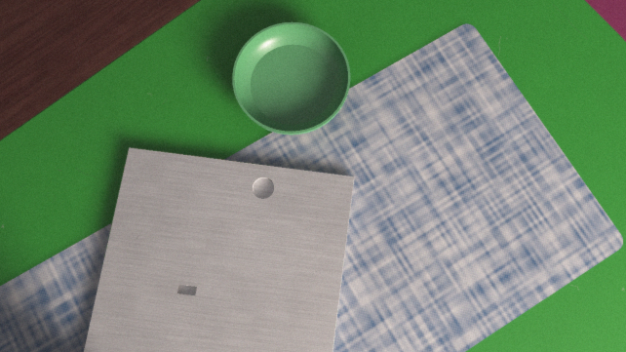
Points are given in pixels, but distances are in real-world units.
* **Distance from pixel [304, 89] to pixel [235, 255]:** 15 centimeters
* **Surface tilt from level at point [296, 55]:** 0°
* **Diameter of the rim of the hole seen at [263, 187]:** 2 centimeters
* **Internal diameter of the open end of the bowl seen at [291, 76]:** 9 centimeters
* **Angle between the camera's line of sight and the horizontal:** 79°
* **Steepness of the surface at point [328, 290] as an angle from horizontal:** 0°
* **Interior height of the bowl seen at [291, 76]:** 2 centimeters
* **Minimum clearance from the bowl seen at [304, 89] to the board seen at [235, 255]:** 3 centimeters
